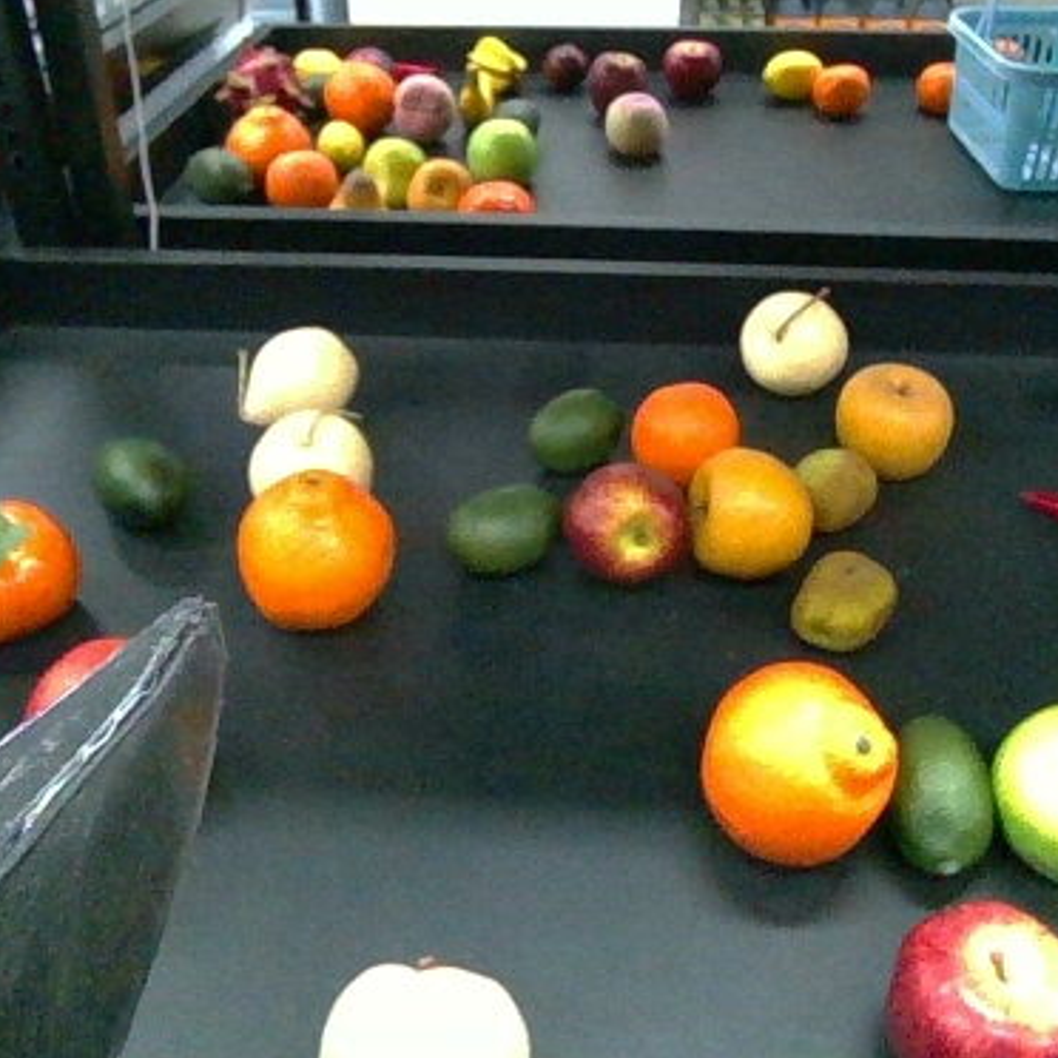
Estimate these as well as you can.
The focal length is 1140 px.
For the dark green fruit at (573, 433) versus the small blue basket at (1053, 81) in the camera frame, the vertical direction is down.
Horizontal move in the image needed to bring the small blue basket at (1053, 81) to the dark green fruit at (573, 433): left.
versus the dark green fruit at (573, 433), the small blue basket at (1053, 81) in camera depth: farther
